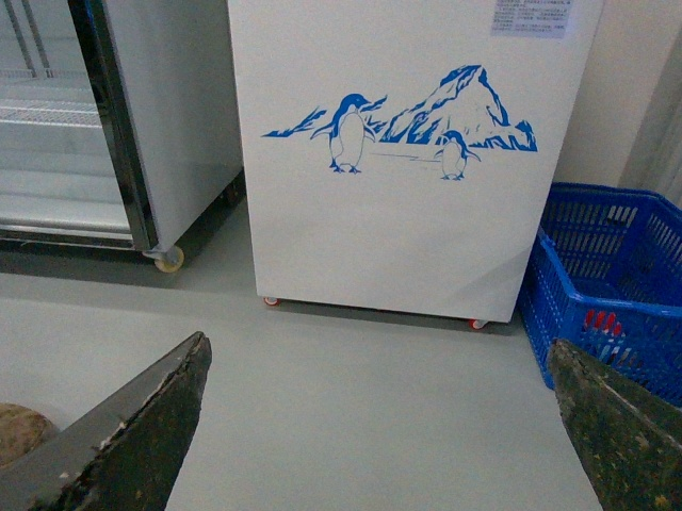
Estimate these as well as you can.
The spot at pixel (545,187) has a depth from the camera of 64.8 centimeters.
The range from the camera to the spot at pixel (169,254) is 88.8 centimeters.
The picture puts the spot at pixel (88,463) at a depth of 6.1 centimeters.
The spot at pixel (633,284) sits 91.3 centimeters from the camera.
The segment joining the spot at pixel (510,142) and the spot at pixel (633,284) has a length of 53.1 centimeters.
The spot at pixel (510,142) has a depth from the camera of 62.4 centimeters.
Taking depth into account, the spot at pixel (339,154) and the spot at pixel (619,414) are 62.9 centimeters apart.
